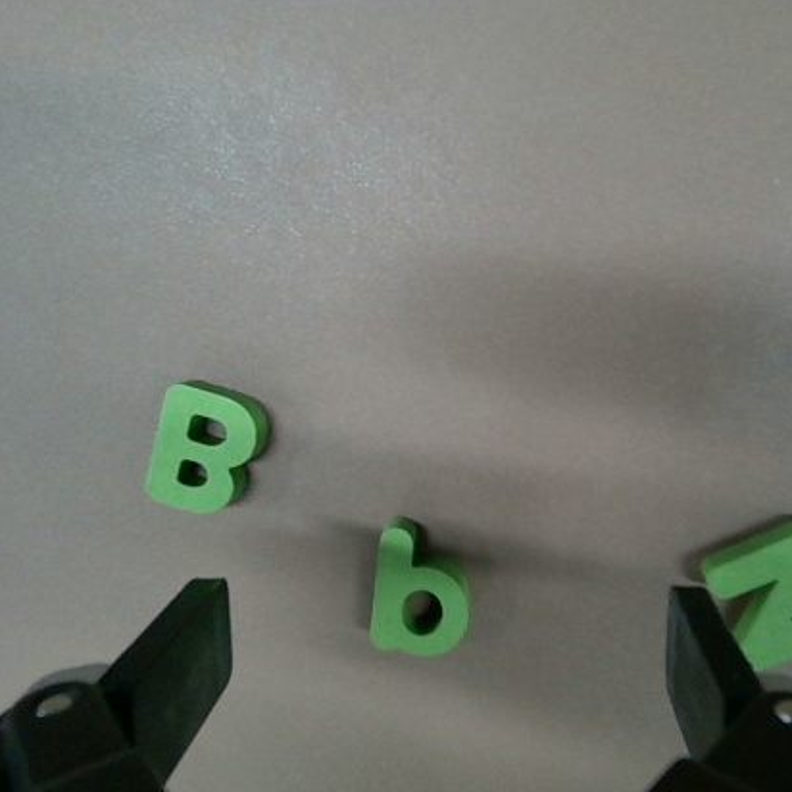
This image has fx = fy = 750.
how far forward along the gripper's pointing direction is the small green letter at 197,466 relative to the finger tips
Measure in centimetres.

3.0 centimetres.

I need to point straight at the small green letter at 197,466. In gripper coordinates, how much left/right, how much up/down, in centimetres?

Left by 6.7 centimetres and up by 2.7 centimetres.

